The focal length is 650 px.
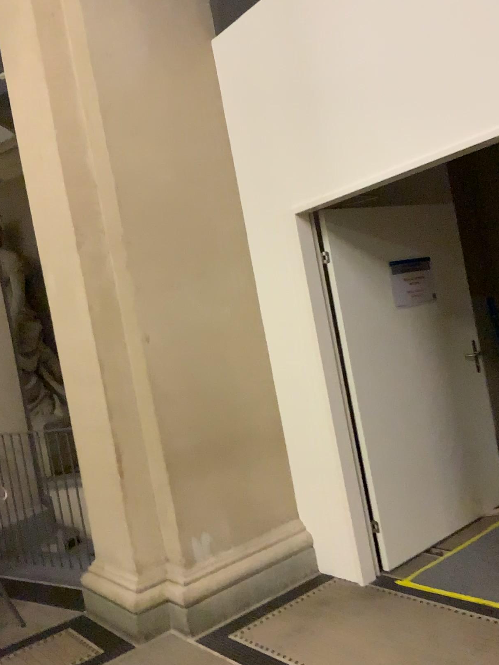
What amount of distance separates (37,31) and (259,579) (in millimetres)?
3179

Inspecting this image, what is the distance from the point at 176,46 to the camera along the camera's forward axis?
3.67 meters

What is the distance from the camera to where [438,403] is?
161 inches

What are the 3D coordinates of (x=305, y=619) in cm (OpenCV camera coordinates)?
(27, 137, 313)

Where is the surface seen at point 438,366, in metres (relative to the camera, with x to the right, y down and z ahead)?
(1.19, 0.22, 4.14)

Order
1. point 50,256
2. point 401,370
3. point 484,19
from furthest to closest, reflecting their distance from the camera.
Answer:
point 401,370 > point 50,256 > point 484,19

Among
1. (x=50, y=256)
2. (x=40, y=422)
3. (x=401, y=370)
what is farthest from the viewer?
(x=40, y=422)

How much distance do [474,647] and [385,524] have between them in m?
1.07

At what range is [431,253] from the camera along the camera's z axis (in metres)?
4.19

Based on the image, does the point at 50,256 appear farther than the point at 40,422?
No

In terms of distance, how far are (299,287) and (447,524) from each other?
1761mm

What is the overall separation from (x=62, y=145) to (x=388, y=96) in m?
1.72

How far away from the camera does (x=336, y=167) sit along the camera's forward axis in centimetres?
317

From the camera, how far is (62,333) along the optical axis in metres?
3.60

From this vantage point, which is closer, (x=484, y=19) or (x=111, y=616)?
(x=484, y=19)

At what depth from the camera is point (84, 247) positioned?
343 cm

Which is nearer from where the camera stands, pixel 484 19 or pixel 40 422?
pixel 484 19

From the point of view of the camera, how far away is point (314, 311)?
350 cm

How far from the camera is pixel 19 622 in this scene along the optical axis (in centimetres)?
368

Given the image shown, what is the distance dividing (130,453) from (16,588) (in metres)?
1.51

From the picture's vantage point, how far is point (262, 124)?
3537mm

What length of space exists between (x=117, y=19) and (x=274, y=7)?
2.76 feet

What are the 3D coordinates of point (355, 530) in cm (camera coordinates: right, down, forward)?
(57, 107, 355)
